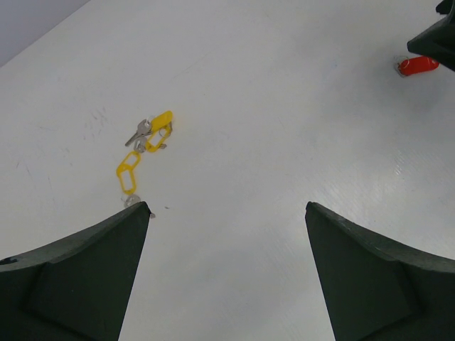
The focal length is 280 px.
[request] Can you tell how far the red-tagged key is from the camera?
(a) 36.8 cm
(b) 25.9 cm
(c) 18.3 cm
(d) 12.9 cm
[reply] a
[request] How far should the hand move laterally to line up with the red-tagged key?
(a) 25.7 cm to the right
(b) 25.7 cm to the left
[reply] a
